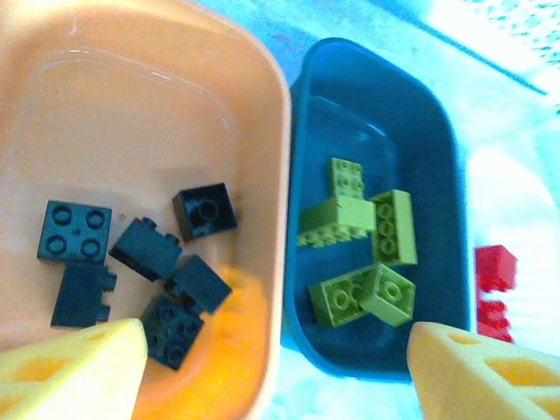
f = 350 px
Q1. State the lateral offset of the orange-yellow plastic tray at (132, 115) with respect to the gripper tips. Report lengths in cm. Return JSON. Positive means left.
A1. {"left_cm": 9.8}

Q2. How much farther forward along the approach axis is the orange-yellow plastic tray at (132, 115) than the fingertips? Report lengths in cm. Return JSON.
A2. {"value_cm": 16.8}

